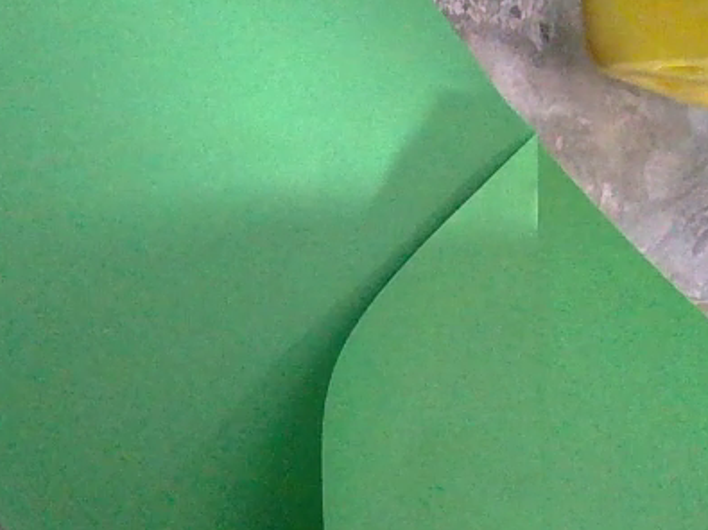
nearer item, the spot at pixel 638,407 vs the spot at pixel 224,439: spot at pixel 224,439
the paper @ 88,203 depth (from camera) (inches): 3
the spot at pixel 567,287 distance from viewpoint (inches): 5
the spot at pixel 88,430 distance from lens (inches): 3
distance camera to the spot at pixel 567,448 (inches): 4
